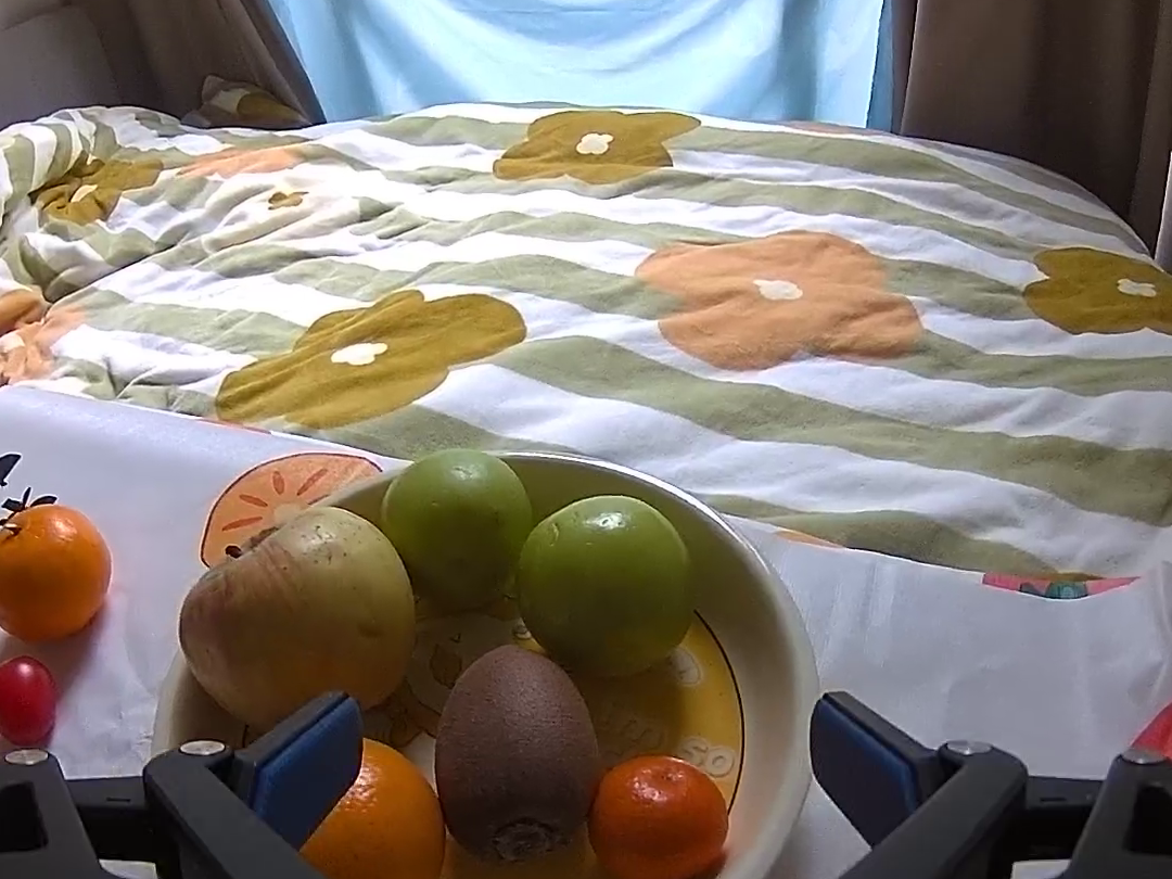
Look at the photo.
Operator: How far from the camera would you say the kiwi is (cm)?
Robot: about 19.8 centimeters
Operator: Before I do anything, I need to know how wide the kiwi is. [cm]
Robot: about 4.3 centimeters
